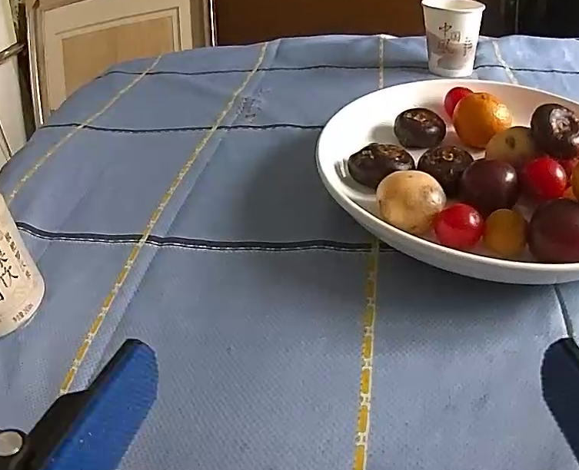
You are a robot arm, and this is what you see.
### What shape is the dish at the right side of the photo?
Round and shallow

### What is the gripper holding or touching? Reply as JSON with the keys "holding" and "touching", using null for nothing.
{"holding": null, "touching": null}

### I'd like the distance from the camera to the spot at (447, 220). Give it in centimetres. Number only.
26

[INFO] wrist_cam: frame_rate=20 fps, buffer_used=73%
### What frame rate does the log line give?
The log line gives a frame rate of 20 fps.

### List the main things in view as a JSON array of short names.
["blue tablecloth with yellow and dark lines", "white plate", "assorted fruits and vegetables", "white cup with printed writing", "pale container with printed writing", "gripper fingers"]

